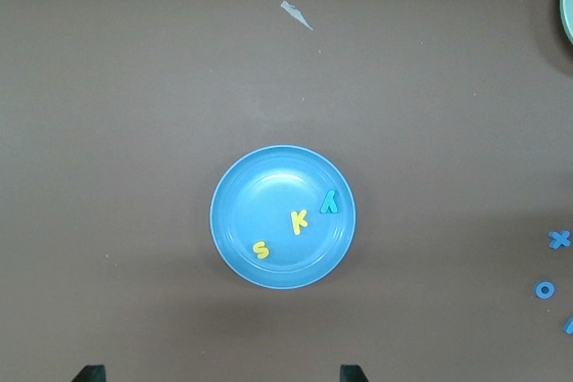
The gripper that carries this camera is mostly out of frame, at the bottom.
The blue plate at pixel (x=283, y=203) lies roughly 15.9 inches from the fingertips.
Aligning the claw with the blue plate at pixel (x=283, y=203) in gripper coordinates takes 2.3 inches right and 2.2 inches up.
